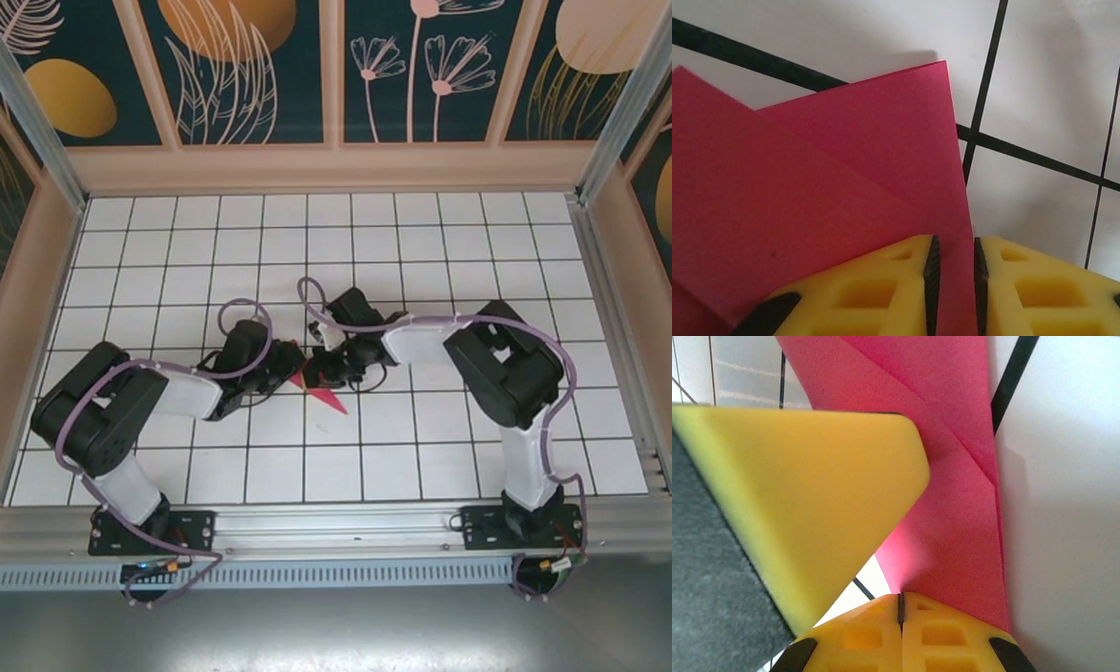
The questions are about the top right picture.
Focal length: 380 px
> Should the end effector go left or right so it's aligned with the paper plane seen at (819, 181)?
Left
